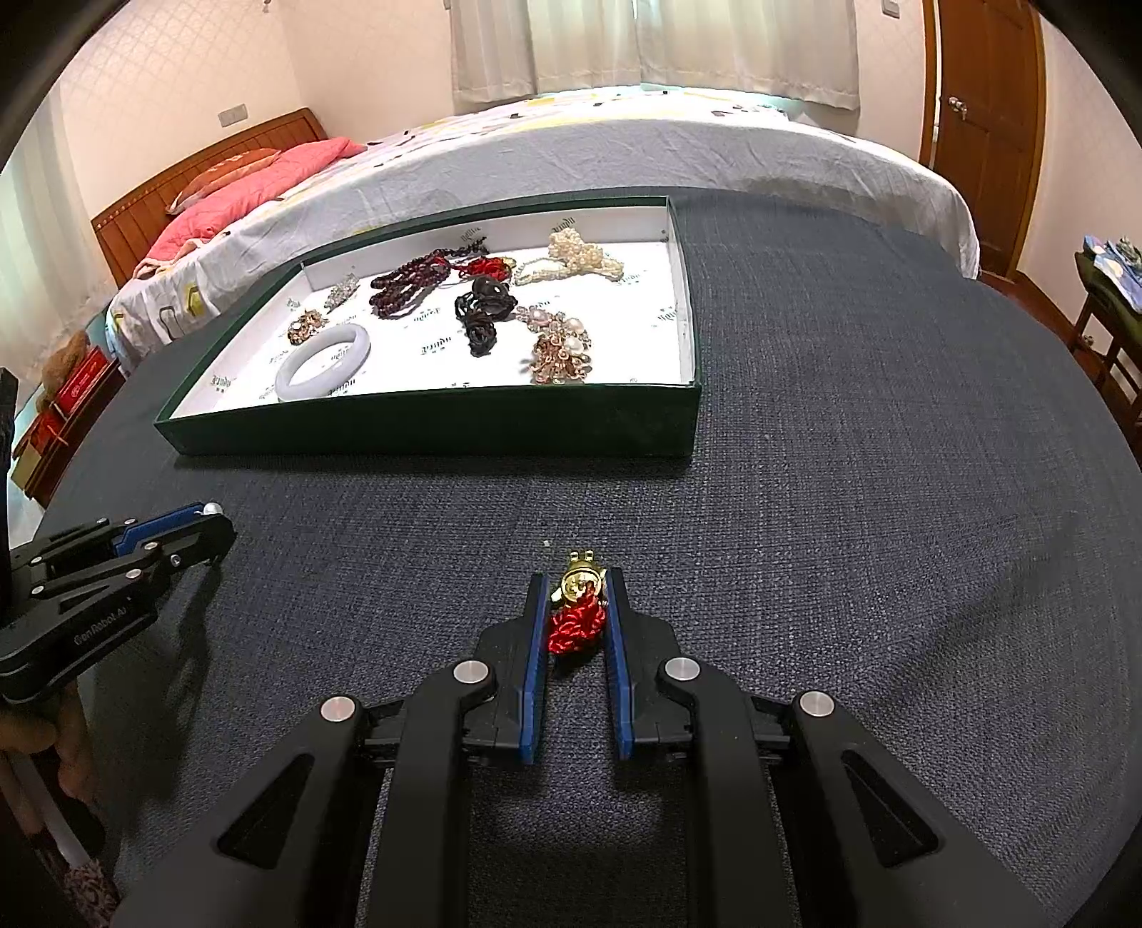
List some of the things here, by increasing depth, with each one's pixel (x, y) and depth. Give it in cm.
- white bangle bracelet: [324, 384]; 21.0 cm
- black hair tie: [489, 301]; 22.8 cm
- pearl beaded bracelet: [570, 255]; 25.0 cm
- gold brooch: [300, 330]; 26.2 cm
- silver brooch: [342, 291]; 29.3 cm
- bed: [616, 137]; 38.6 cm

